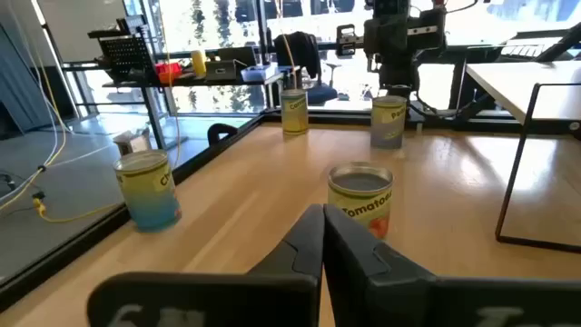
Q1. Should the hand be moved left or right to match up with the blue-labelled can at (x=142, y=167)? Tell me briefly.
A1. Going by the photo, left.

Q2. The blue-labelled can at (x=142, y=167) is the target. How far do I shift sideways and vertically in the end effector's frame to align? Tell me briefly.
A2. Shift 20.3 cm to the left and 7.2 cm down.

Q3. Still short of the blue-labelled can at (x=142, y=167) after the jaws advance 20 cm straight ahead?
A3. yes

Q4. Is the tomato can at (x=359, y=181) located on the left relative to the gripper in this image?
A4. no

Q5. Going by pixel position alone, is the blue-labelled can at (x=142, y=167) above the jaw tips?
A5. Yes.

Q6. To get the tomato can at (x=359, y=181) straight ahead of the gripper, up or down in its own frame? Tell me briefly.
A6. Move the gripper down.

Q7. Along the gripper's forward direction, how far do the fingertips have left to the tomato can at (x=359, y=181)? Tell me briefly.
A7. Roughly 18.9 cm.

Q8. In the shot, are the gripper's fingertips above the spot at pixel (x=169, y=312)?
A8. Yes.

